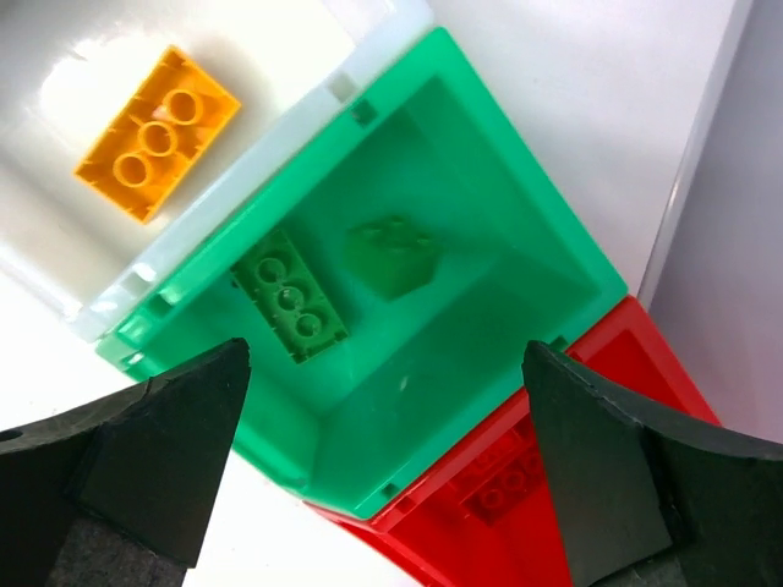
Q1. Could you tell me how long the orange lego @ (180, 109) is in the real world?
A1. 0.064 m

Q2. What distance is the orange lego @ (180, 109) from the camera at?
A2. 0.188 m

